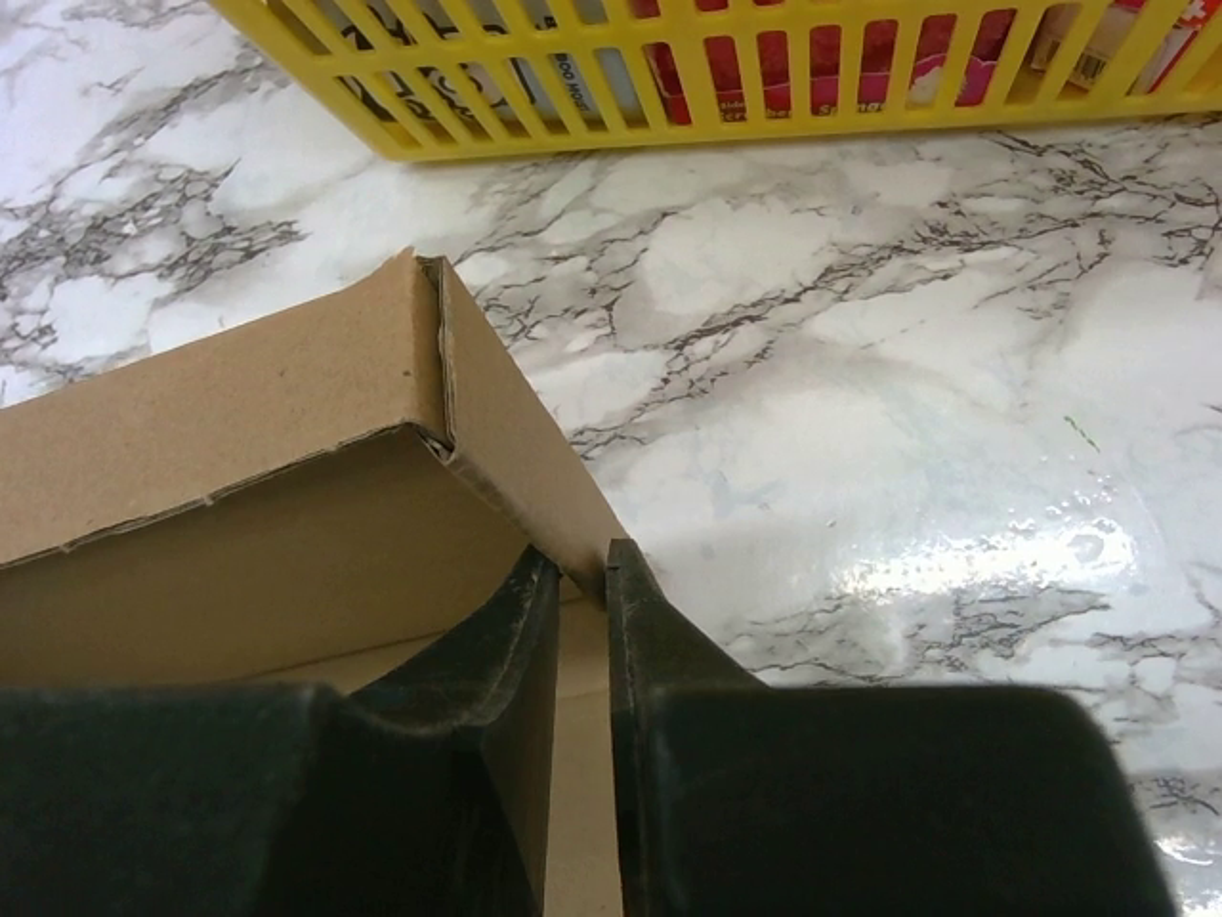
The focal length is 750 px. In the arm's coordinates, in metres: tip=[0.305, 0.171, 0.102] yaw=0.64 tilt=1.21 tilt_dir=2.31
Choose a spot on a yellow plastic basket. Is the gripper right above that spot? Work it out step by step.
Yellow plastic basket: pixel (503, 85)
Where the gripper would land: (585, 561)
Offset right in the picture ~ -0.035 m
Offset up in the picture ~ 0.158 m
Picture right, in the arm's axes = (cos(yaw), sin(yaw)) = (cos(0.64), sin(0.64)) = (0.802, 0.597)
Picture up, in the arm's axes = (-sin(yaw), cos(yaw)) = (-0.597, 0.802)
Move = offset right * picture right + offset up * picture up = -0.035 * (0.802, 0.597) + 0.158 * (-0.597, 0.802) = (-0.122, 0.106) m
Goal = tip + move = (0.305, 0.171) + (-0.122, 0.106) = (0.183, 0.277) m
Length of the move = sqrt((-0.122)**2 + 0.106**2) = 0.162 m
Lined up (within 0.02 m)? 0.162 >= 0.02, so no
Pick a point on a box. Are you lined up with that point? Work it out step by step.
Box: pixel (172, 501)
Where the gripper would land: (585, 561)
Offset right in the picture ~ -0.035 m
Offset up in the picture ~ -0.002 m
Picture right, in the arm's axes = (cos(yaw), sin(yaw)) = (cos(0.64), sin(0.64)) = (0.802, 0.597)
Picture up, in the arm's axes = (-sin(yaw), cos(yaw)) = (-0.597, 0.802)
Move = offset right * picture right + offset up * picture up = -0.035 * (0.802, 0.597) + (-0.002) * (-0.597, 0.802) = (-0.027, -0.022) m
Goal = tip + move = (0.305, 0.171) + (-0.027, -0.022) = (0.278, 0.149) m
Length of the move = sqrt((-0.027)**2 + (-0.022)**2) = 0.035 m
Lined up (within 0.02 m)? 0.035 >= 0.02, so no
